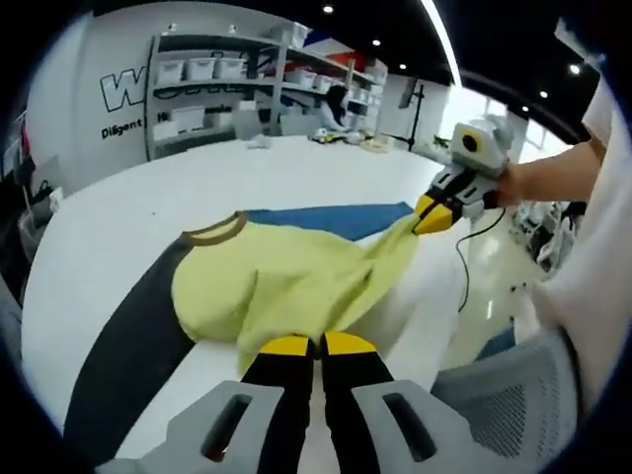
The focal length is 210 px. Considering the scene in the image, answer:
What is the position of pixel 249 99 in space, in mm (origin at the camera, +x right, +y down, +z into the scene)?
(-1013, -1953, 2403)

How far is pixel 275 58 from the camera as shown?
2.140 m

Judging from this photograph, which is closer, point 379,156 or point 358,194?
point 358,194

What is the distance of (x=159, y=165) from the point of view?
65.7 centimetres

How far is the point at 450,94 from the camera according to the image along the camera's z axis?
364.2 cm

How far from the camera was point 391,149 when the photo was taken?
1.477 m

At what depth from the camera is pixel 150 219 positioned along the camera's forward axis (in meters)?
0.355

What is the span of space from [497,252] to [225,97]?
13.903 ft

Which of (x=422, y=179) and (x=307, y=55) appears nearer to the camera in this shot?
(x=422, y=179)

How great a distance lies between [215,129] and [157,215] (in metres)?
1.938

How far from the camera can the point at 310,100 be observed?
321.9 cm

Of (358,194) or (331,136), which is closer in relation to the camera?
(358,194)

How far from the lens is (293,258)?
13.04 inches

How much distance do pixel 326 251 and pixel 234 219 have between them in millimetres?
194

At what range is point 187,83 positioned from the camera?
1.234 meters

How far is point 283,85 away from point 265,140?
1.831 m

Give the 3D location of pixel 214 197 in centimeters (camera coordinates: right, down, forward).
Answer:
(-26.1, -9.5, 46.6)

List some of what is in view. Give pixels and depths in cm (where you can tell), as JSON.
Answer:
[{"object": "yellow garment", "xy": [286, 287]}, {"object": "blue-and-grey template", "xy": [326, 219], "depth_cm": 44.9}, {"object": "white desk", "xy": [128, 207]}]
